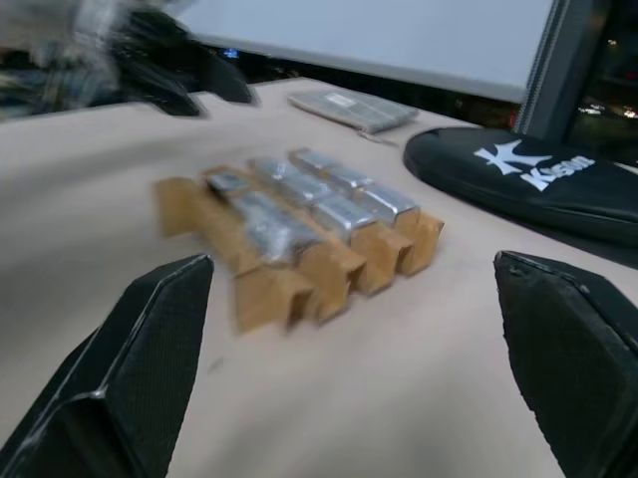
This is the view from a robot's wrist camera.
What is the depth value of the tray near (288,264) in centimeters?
24.9cm
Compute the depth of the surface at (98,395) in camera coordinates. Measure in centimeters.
5.4cm
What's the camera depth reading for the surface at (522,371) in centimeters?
8.5cm
